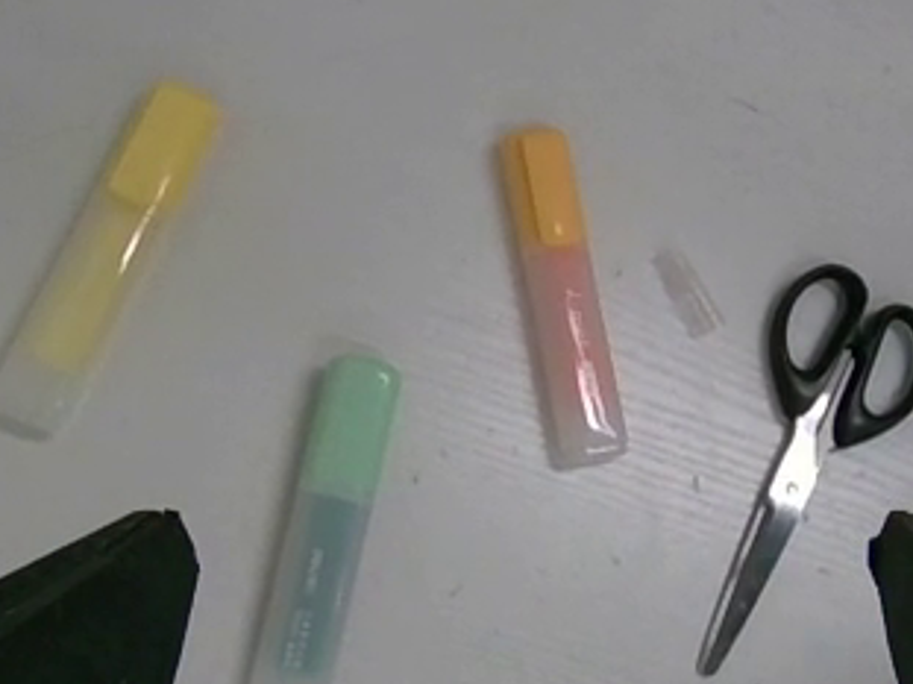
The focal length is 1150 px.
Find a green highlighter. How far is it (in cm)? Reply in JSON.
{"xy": [321, 544], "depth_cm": 34.9}
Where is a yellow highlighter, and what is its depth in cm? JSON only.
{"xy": [101, 262], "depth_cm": 35.0}
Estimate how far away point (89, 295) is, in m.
0.347
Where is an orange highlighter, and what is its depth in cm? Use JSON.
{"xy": [565, 297], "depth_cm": 38.9}
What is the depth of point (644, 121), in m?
0.423
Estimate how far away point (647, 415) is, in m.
0.402
